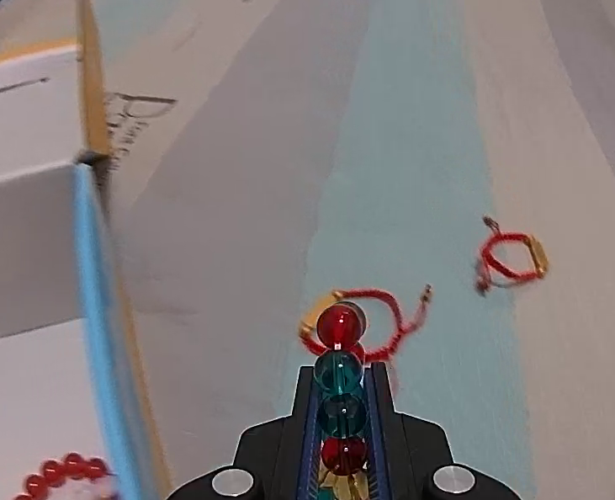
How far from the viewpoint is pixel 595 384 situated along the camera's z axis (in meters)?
0.29

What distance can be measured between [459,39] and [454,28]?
0.04 m

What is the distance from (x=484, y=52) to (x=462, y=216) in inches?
14.30

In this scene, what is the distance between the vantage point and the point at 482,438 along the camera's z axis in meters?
0.27

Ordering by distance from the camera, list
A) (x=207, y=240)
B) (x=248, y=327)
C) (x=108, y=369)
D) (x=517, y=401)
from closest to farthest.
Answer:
(x=108, y=369) < (x=517, y=401) < (x=248, y=327) < (x=207, y=240)

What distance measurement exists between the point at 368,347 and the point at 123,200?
0.771ft

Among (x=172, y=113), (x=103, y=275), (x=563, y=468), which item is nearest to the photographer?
(x=103, y=275)

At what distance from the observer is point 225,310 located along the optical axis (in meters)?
0.33

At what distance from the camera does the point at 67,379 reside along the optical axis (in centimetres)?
28.8

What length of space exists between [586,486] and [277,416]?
0.611 feet

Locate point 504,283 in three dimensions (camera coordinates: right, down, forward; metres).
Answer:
(0.142, 0.024, 0.355)

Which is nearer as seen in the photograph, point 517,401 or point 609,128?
point 517,401

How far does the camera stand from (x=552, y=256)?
14.87 inches

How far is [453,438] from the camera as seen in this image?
0.27 meters

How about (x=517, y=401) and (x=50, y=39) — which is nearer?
(x=517, y=401)

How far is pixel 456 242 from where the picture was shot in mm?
385

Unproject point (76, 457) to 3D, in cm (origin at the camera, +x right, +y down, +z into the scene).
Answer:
(-12.7, 11.1, 24.6)

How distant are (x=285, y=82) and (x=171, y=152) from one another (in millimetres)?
176

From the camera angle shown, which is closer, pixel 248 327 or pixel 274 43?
pixel 248 327

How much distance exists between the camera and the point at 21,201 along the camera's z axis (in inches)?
9.77

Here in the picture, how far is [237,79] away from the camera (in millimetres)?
565

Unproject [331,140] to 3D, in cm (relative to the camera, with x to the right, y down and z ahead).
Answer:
(2.2, -10.2, 47.9)

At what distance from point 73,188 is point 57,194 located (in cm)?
1.0
